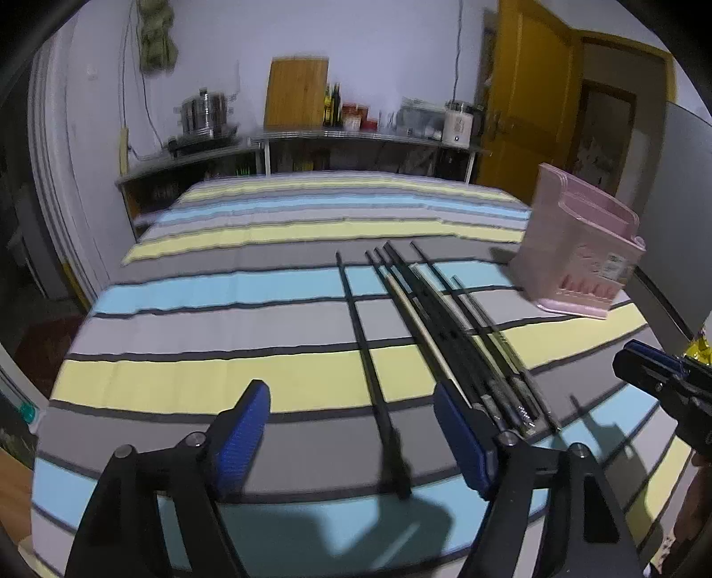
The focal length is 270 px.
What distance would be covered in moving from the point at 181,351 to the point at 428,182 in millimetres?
553

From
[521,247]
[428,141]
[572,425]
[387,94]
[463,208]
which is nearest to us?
[572,425]

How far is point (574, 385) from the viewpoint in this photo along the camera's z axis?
0.170 metres

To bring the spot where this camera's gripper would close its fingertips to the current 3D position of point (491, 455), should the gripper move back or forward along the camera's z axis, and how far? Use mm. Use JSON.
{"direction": "back", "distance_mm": 66}

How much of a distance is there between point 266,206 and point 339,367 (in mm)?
298

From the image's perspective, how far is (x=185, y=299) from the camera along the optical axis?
221mm

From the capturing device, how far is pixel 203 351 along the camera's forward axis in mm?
182

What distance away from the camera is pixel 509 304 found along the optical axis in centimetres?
24.3

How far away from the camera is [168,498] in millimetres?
101

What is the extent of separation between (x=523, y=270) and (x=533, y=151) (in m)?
1.644

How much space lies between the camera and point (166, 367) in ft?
0.547

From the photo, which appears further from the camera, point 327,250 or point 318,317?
point 327,250

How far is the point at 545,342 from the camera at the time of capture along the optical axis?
0.206m

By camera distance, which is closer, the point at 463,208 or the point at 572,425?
the point at 572,425

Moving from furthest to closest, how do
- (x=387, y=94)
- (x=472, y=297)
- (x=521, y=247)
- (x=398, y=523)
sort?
(x=387, y=94), (x=521, y=247), (x=472, y=297), (x=398, y=523)

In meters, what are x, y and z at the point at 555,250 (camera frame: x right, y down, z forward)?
(0.201, -0.060, 0.212)

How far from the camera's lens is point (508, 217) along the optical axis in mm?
437

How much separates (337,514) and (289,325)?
140 mm

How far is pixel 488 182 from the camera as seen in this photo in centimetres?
134.6

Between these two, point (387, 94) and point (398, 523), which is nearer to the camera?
point (398, 523)

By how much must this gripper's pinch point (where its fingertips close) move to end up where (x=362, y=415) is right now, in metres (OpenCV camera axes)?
(0.007, 0.029, 0.028)

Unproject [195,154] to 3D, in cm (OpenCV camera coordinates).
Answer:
(-66.5, -66.0, 87.5)

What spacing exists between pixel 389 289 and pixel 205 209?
1.092 ft

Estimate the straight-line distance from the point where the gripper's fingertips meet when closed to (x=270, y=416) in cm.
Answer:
6.2

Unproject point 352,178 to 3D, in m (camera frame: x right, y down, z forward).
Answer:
(0.000, -0.268, 0.506)

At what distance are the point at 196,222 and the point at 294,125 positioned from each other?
1247mm

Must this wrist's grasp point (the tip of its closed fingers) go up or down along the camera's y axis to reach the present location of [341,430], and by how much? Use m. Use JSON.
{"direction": "down", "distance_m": 0.035}
